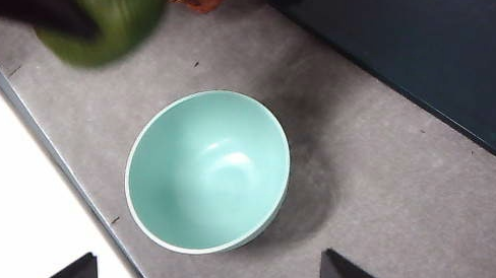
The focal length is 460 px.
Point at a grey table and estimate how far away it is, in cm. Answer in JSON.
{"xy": [401, 188], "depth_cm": 32.4}
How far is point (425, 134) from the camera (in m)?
0.333
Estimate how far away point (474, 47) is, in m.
0.343
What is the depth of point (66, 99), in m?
0.460
